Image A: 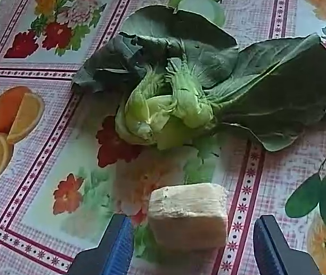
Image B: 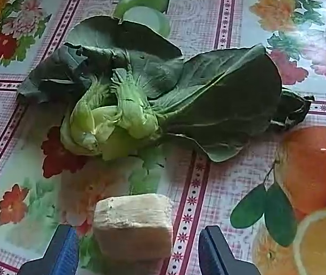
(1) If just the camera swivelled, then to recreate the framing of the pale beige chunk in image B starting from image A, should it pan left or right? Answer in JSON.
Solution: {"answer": "right"}
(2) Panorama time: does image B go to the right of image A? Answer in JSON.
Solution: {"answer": "yes"}
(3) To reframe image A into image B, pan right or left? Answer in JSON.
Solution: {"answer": "right"}
